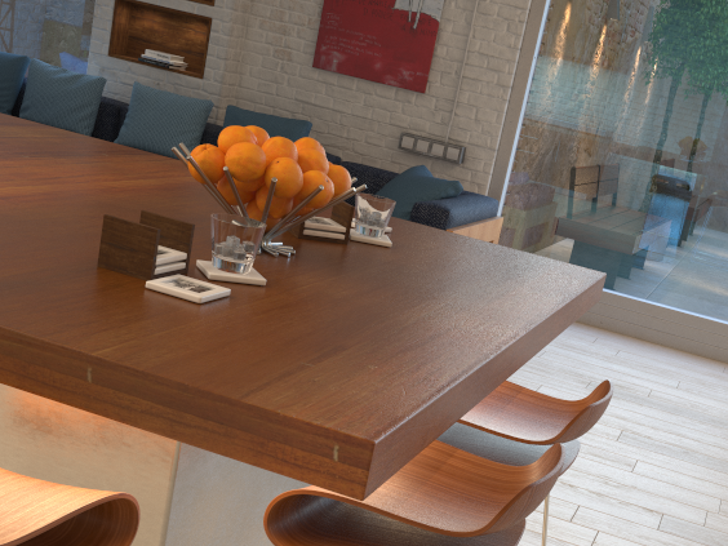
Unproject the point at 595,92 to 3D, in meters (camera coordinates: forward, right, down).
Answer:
(6.71, 1.37, -1.06)

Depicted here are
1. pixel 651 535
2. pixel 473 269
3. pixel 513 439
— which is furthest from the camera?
pixel 651 535

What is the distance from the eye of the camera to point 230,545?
6.60 ft

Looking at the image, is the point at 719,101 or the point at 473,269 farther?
the point at 719,101

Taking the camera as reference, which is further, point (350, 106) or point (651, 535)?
point (350, 106)

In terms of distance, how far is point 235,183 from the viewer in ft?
6.86

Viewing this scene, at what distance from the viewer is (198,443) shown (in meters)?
1.32

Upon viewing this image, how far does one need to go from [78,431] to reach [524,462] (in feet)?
2.94

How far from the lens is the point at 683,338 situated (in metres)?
6.61

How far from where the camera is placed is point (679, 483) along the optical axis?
4.19 m

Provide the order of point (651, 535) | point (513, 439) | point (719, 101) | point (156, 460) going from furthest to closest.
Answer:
point (719, 101) → point (651, 535) → point (513, 439) → point (156, 460)

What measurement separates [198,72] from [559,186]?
2.45m

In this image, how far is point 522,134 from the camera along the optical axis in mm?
6892

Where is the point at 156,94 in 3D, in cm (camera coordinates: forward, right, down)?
(702, -123, -105)

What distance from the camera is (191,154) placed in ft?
6.88

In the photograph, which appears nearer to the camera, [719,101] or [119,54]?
[719,101]

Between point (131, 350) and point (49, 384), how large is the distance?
0.34 feet

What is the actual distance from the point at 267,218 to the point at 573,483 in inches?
86.5

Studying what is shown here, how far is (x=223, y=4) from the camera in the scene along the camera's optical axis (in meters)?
7.19

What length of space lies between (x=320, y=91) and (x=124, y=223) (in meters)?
5.55

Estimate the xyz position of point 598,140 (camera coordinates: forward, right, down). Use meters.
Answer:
(6.73, 1.40, -0.79)

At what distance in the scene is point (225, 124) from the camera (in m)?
6.86

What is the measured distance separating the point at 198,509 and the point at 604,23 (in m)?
5.41
